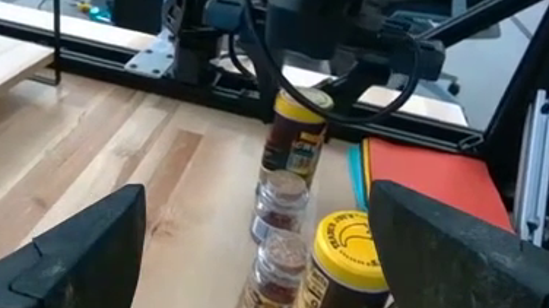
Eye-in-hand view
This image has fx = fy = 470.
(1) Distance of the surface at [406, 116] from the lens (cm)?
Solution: 60.6
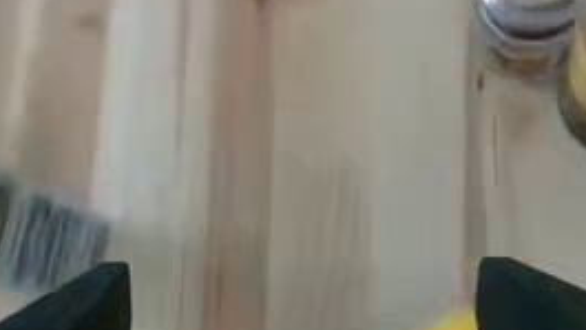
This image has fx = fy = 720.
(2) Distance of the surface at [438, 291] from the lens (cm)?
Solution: 28.8
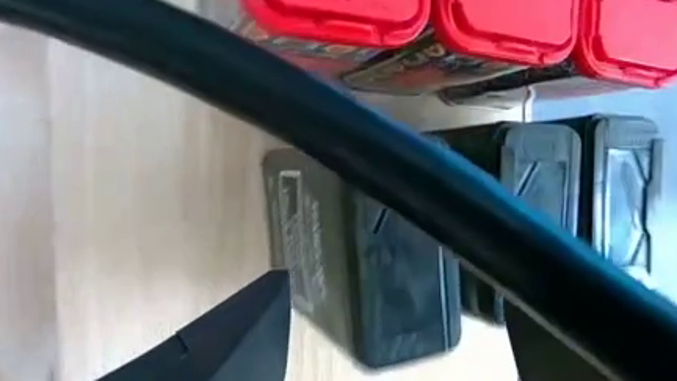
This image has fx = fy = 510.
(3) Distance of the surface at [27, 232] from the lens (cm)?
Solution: 20.4
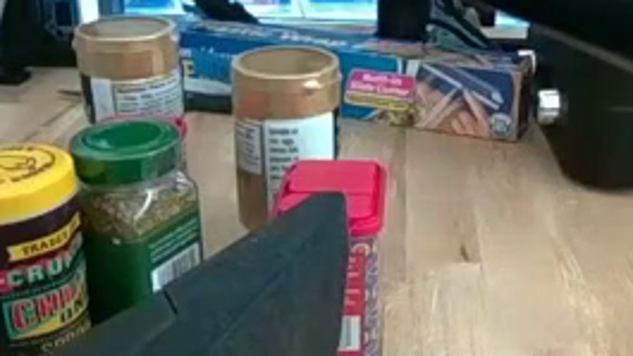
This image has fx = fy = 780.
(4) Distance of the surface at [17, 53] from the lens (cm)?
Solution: 78.4
